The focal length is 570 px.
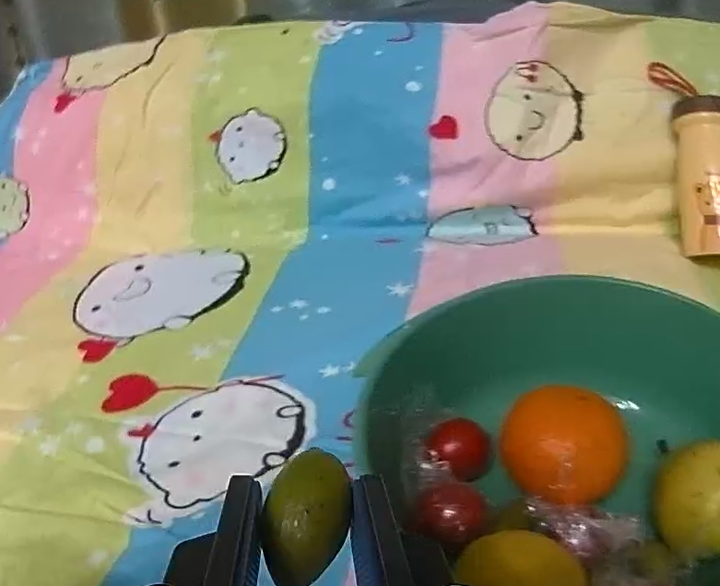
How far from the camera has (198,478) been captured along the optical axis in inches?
11.75

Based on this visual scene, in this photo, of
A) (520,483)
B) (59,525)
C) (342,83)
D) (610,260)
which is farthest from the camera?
(342,83)

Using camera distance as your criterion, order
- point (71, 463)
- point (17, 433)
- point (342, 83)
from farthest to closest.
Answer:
1. point (342, 83)
2. point (17, 433)
3. point (71, 463)

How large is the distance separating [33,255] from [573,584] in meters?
0.62

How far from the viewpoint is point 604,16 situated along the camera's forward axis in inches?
18.24

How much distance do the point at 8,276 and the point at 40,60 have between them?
601 millimetres

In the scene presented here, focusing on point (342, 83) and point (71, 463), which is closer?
point (71, 463)

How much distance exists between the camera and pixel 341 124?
0.53 metres

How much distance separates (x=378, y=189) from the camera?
1.798 ft

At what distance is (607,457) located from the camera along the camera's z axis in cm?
23.4

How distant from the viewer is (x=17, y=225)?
604 millimetres

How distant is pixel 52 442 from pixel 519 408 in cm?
29.3

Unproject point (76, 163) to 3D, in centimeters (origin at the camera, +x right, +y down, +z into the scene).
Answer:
(-32.0, -15.5, 58.3)

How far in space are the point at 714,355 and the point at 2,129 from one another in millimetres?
748

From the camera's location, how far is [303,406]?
1.123 ft

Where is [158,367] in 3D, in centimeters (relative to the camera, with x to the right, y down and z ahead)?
(-14.6, 5.3, 39.0)

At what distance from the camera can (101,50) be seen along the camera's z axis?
0.61m

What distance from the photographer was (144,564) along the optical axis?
0.25 metres

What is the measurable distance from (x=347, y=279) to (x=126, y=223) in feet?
0.92

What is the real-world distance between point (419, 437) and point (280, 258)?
278 mm

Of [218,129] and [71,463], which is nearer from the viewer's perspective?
[71,463]

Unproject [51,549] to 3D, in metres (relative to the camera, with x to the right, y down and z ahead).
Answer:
(-0.169, 0.139, 0.256)

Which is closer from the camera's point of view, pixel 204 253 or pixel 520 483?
pixel 520 483
